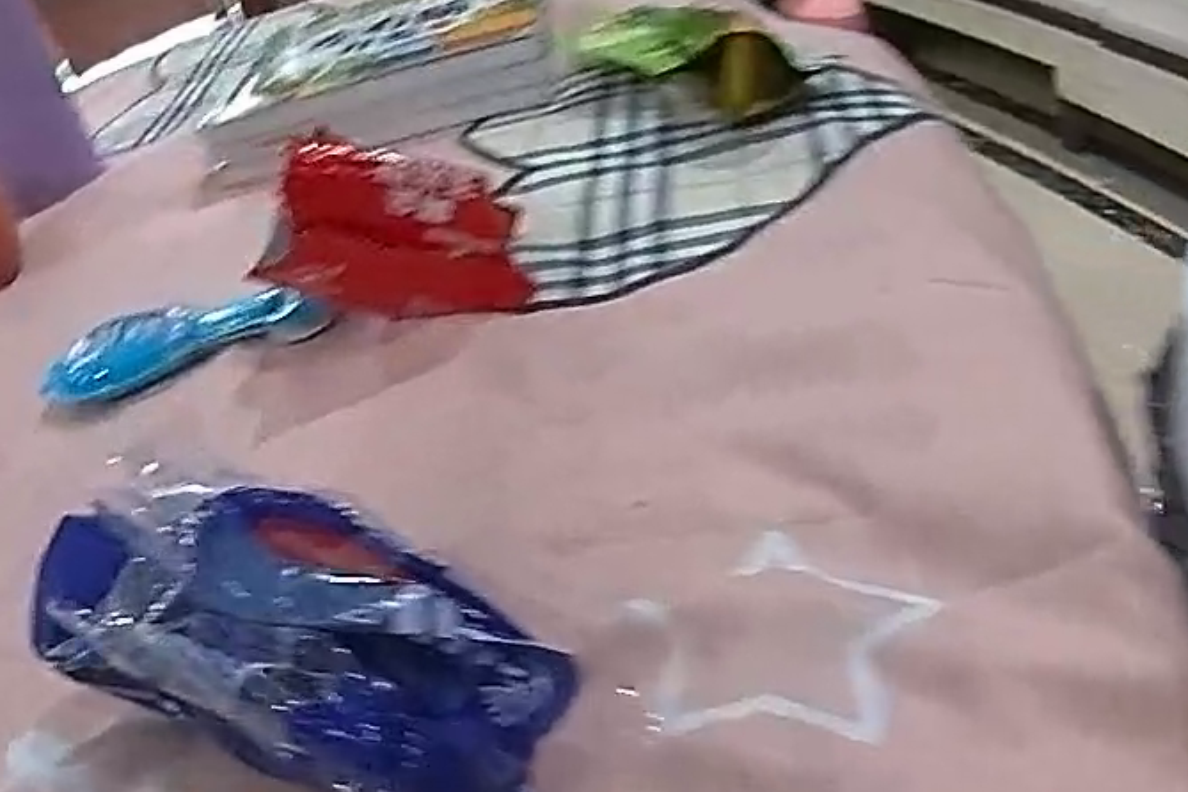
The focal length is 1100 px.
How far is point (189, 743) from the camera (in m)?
0.219
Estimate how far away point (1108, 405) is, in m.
0.201
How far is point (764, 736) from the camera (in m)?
0.179
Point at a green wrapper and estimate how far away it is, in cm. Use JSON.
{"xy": [666, 43], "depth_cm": 39.0}
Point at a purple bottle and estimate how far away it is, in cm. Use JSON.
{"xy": [0, 52], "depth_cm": 51.4}
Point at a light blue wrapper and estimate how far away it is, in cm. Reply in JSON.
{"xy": [169, 348], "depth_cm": 35.1}
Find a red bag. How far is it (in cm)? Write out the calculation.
Position in the image: (400, 229)
Opposite edges: (276, 209), (523, 268)
Span in pixels = sqrt((523 - 276)^2 + (268 - 209)^2) = 254 px
Physical span: about 7.3 cm
Depth = focal length * physical span / span in pixels = 1100 * 7.3 / 254 = 31.6 cm
